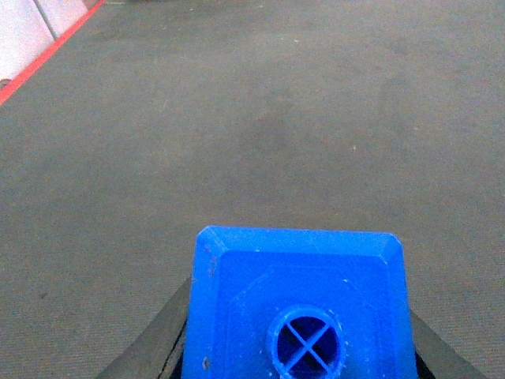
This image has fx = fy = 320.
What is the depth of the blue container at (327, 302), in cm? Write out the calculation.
Real span ≈ 4.5 cm
Endpoints: (190, 302), (406, 302)
Span in the image = 406 - 190 = 216 px
Depth = focal length * real span / span in the image = 320 * 4.5 / 216 = 6.7 cm
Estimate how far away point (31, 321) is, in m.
0.311
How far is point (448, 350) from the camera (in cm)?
6.6
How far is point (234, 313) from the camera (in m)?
0.065
